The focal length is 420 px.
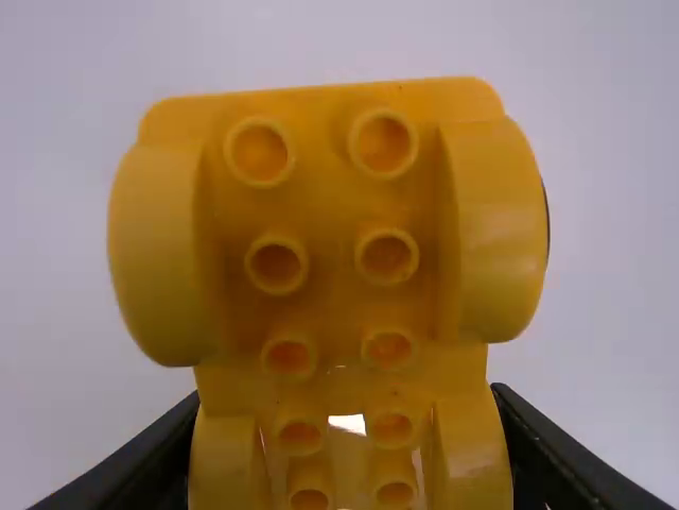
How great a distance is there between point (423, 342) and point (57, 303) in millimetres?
211

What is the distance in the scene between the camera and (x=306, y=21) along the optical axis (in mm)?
194

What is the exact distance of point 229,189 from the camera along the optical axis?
6.4 centimetres

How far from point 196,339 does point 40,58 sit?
21.9 cm

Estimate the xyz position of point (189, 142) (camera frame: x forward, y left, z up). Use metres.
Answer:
(0.063, 0.024, 0.018)

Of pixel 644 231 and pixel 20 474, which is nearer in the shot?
pixel 644 231

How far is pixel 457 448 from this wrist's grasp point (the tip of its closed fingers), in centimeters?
3.0

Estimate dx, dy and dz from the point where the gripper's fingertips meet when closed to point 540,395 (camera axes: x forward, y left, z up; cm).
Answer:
(10.5, -9.3, -3.2)

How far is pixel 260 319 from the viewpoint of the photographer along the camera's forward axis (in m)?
0.070

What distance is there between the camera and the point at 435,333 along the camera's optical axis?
7.1cm

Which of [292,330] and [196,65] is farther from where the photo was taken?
[196,65]

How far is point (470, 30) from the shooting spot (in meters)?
0.191

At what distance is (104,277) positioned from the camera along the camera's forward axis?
0.207 meters

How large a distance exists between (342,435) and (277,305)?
0.030 metres

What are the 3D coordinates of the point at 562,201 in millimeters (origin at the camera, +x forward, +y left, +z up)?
(194, -101, 27)

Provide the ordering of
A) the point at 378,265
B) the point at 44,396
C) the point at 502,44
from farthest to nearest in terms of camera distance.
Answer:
the point at 44,396, the point at 502,44, the point at 378,265

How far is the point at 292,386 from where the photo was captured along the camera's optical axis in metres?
0.075

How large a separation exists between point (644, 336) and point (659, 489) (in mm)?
76

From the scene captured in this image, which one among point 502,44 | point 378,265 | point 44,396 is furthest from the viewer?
point 44,396

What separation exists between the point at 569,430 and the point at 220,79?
24.0cm

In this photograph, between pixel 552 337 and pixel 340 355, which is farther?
pixel 552 337

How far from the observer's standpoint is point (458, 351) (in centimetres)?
7.4

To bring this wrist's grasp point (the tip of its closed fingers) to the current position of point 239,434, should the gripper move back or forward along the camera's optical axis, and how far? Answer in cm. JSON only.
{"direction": "back", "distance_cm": 2.2}

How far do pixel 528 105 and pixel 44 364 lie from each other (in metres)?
0.273

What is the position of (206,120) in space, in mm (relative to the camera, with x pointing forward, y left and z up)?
(64, 22, 22)

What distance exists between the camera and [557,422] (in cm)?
20.0

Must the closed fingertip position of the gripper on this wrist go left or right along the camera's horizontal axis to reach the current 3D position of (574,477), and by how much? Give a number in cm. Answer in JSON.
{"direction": "right", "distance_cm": 3.1}
